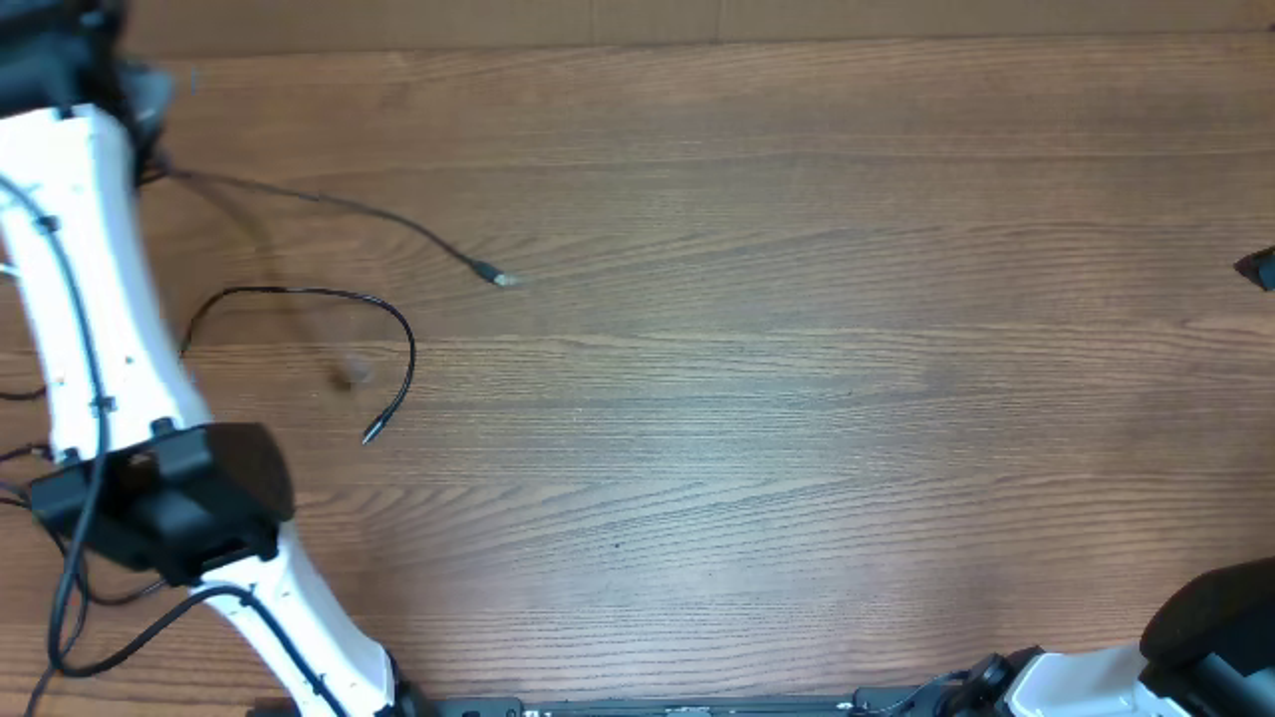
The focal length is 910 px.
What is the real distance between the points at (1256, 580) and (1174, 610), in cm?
6.4
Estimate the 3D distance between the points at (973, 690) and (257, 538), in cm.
54.3
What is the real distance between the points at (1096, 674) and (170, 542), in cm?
57.0
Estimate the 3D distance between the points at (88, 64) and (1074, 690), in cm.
69.3
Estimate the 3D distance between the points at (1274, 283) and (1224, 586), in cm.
28.6
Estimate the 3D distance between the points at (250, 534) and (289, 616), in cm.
8.4
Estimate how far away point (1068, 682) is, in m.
0.61
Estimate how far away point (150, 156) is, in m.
0.65
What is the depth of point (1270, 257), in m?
0.64
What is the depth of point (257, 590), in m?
0.56
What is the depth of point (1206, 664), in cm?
45.2
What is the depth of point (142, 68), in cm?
64.3
